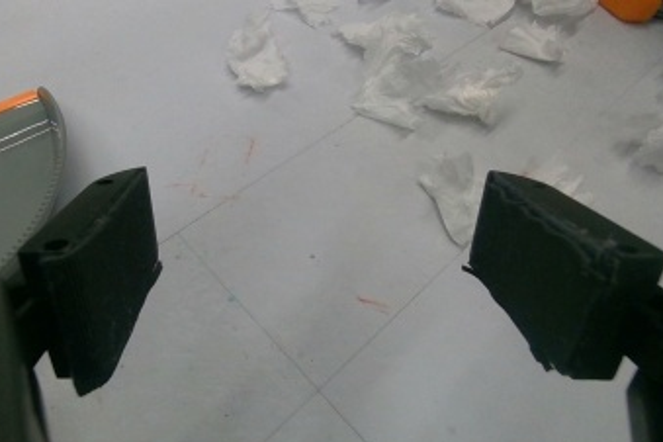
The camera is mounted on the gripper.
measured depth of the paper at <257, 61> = 262mm
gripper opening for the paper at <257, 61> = 34mm
